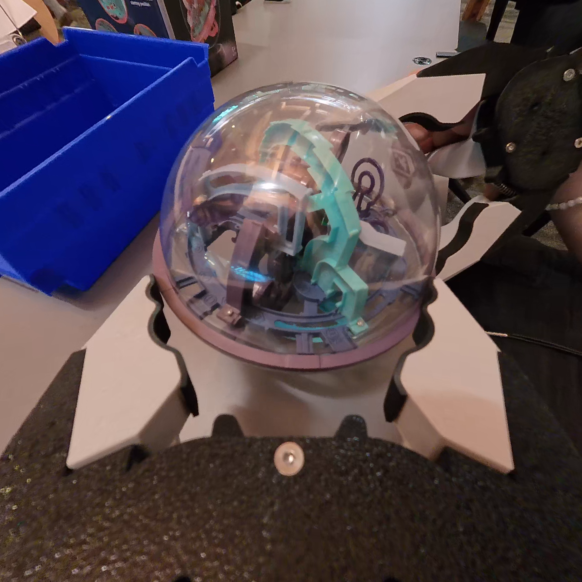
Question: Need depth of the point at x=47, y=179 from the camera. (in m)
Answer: ~0.17 m

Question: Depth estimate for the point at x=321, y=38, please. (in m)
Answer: ~0.55 m

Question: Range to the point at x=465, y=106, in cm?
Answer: ~15 cm

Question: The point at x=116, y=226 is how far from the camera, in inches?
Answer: ~9 in

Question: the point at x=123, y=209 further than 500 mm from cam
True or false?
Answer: False

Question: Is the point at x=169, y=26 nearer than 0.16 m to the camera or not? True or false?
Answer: False

